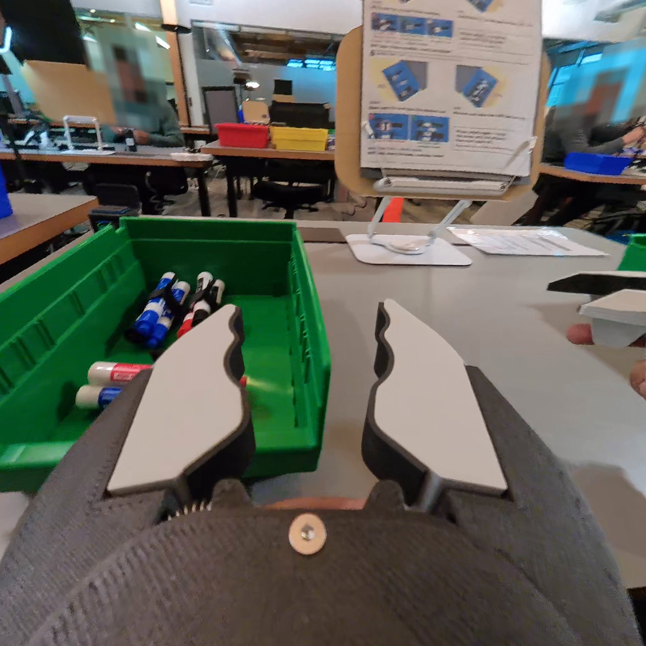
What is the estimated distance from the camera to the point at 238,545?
0.157 ft

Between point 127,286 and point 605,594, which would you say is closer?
point 605,594

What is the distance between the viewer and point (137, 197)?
22.81 inches

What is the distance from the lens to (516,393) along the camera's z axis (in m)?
0.31

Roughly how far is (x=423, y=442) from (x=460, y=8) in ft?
2.18

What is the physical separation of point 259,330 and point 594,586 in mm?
333

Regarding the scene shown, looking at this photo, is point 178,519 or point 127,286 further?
point 127,286

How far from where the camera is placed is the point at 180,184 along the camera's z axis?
180.1 cm

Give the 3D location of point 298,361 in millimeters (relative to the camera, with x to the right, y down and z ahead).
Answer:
(-22, 33, 263)

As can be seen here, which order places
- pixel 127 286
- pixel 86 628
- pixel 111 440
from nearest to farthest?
pixel 86 628 < pixel 111 440 < pixel 127 286

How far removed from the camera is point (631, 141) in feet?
7.50

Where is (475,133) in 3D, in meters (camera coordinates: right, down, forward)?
(0.235, -0.295, 0.487)

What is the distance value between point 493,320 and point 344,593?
0.45m

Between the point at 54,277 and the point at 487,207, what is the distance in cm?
306.1

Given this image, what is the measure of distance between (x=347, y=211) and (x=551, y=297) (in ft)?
12.03

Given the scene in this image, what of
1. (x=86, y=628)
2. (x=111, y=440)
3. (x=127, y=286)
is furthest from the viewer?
(x=127, y=286)

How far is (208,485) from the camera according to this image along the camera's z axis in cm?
6.6

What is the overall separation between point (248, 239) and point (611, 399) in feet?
1.40

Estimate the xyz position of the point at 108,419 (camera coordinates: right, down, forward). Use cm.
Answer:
(-5.2, 2.3, 7.2)

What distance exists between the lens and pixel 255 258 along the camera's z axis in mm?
402

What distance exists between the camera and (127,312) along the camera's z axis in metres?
0.34

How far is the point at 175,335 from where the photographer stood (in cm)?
33.7
